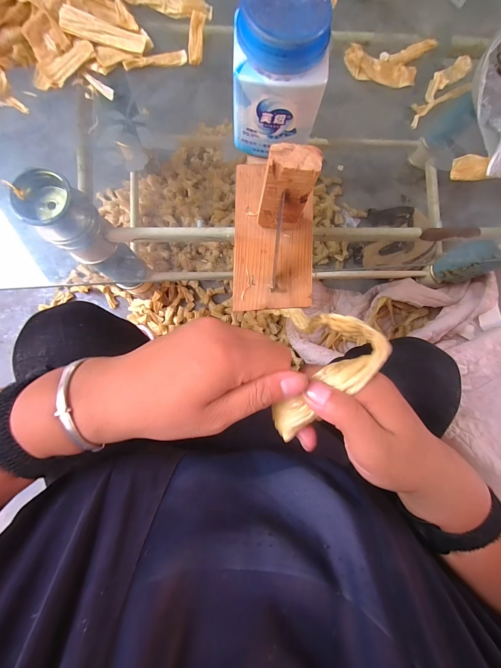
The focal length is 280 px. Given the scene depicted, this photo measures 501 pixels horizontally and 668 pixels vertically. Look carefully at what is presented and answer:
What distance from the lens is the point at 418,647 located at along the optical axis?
0.151m

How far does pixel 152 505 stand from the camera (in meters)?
0.187

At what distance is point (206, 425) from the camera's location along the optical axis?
0.165 metres

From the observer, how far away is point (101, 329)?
1.164 ft

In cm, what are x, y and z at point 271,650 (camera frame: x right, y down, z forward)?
(1.1, 16.0, 14.2)

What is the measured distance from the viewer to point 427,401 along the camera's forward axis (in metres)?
0.375

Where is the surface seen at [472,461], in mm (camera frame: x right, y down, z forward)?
(494, 283, 625)

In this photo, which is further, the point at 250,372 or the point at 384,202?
the point at 384,202

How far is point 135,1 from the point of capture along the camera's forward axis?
349mm

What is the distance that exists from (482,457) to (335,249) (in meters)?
0.600

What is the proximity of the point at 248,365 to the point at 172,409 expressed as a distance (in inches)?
1.94

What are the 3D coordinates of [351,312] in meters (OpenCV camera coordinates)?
(0.275, -0.058, 0.761)

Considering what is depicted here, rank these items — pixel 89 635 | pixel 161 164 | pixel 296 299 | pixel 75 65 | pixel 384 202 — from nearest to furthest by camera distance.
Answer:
pixel 89 635 < pixel 296 299 < pixel 75 65 < pixel 161 164 < pixel 384 202

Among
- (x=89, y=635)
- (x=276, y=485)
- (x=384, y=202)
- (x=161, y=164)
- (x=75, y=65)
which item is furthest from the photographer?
(x=384, y=202)

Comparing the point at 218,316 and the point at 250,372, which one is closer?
the point at 250,372

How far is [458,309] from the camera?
0.644m

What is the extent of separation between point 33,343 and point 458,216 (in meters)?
0.892

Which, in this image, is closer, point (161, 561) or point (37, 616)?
point (37, 616)

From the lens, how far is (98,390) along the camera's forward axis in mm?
167

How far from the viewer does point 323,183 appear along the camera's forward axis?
2.704 ft

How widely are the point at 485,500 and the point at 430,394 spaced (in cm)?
18.2

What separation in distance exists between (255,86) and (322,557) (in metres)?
0.377

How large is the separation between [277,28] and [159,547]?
0.378m
